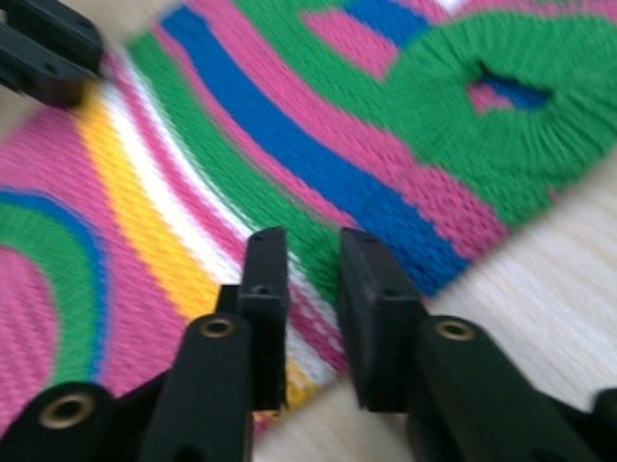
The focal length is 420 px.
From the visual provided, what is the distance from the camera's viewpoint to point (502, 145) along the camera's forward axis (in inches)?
4.61

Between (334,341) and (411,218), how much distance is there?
0.039m

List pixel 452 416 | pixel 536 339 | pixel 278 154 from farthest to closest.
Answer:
pixel 278 154 → pixel 536 339 → pixel 452 416

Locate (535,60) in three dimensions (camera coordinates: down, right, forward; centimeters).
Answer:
(-4.9, 6.4, 12.6)

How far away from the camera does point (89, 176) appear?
0.148 m

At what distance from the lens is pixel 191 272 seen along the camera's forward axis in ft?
0.407

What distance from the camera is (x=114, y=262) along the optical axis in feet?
0.433

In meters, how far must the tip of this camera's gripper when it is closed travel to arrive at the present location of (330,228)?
0.015

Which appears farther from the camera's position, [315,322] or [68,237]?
[68,237]

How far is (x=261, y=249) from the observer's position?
0.090 m

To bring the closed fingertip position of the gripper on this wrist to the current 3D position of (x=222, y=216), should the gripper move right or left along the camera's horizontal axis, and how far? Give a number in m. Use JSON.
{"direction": "left", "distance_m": 0.025}

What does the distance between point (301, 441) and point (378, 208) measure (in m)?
0.065

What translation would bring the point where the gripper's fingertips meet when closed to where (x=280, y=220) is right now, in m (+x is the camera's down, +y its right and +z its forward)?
(-0.012, -0.007, 0.011)

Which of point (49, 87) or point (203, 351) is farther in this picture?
point (49, 87)

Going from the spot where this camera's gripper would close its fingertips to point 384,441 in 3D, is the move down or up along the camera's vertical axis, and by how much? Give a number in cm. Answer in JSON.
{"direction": "down", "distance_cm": 4.2}

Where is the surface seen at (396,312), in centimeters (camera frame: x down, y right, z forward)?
(1.4, 1.5, 7.2)

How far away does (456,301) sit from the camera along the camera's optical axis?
0.111 meters

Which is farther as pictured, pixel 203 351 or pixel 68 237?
pixel 68 237

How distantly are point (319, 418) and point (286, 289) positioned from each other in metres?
0.049

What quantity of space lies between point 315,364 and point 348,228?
0.120 ft

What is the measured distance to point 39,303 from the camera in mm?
134

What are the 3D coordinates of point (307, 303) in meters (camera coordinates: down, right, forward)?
(0.017, 0.000, 0.099)

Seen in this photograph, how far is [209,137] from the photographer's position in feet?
0.465

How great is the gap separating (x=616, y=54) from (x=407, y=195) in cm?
6.4

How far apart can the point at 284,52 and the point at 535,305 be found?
0.110m

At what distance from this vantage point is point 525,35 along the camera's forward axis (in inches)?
5.11

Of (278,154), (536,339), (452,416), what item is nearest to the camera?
(452,416)
